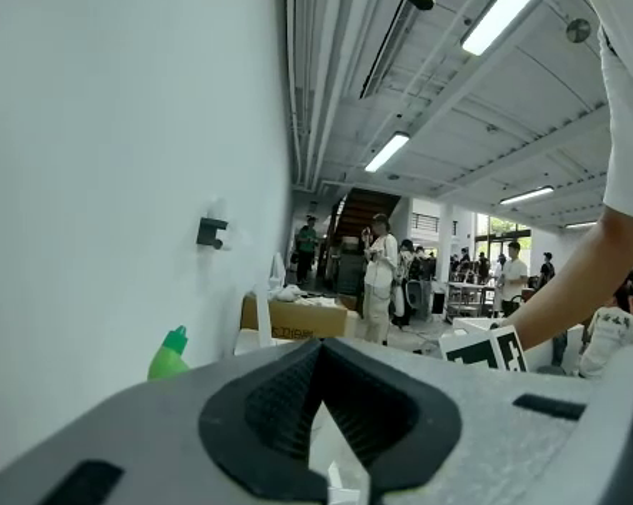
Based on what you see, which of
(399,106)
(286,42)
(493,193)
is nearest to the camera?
(286,42)

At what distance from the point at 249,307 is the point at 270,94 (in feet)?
5.428

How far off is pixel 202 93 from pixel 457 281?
5.516 m

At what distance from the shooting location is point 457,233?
445.5 centimetres

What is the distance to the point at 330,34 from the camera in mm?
1069

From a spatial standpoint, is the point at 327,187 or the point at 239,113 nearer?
the point at 239,113

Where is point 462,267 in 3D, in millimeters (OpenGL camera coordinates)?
(3352, -393, -4440)

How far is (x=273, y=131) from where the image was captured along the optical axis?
1.765m

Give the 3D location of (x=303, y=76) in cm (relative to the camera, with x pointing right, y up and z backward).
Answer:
(-12.2, 162.9, -162.5)

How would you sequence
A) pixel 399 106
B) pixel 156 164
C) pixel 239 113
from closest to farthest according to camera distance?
pixel 156 164
pixel 239 113
pixel 399 106

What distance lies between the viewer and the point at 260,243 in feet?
6.952

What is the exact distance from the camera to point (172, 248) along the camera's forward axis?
1.938 ft

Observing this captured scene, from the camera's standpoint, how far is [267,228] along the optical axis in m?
2.413

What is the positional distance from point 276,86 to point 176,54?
139.6 centimetres

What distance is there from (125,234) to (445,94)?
2747mm

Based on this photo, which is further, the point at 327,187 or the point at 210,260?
the point at 327,187

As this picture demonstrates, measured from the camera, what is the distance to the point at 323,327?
1681 mm

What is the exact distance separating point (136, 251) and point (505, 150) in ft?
13.849

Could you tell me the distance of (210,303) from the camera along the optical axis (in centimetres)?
97.4

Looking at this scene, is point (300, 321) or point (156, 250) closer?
point (156, 250)

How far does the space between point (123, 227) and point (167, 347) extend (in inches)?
11.87

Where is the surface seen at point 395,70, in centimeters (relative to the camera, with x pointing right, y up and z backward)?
(78.8, 180.0, -164.8)

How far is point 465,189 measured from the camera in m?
3.854
